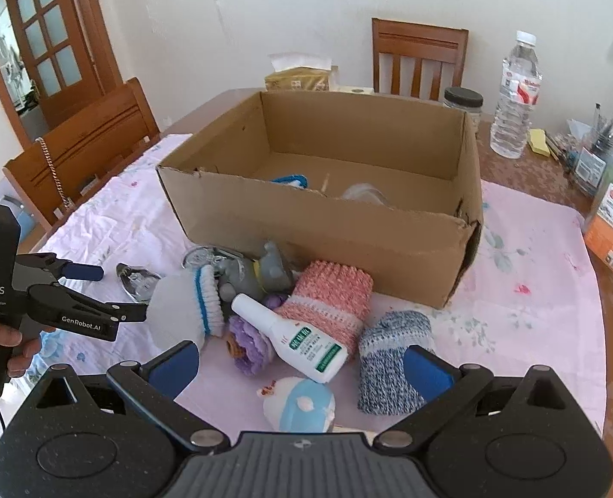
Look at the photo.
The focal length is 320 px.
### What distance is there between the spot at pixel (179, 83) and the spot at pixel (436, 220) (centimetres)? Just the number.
192.4

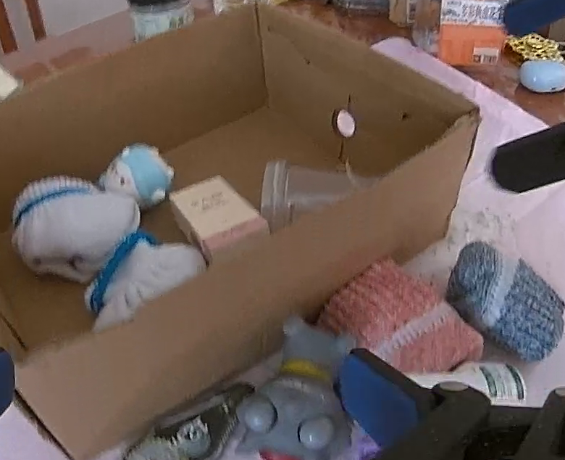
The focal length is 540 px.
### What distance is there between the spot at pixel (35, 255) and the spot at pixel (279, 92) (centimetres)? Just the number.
25.2

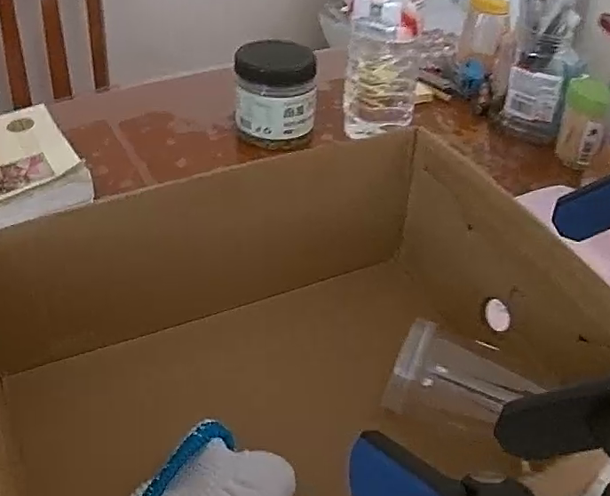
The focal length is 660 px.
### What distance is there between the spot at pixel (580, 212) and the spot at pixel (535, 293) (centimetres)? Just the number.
15.2

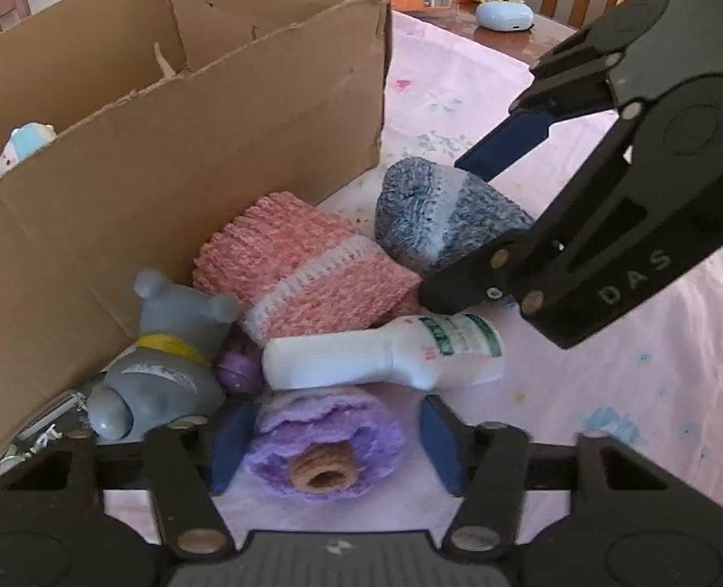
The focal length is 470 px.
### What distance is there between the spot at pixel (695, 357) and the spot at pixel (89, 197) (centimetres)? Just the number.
26.3

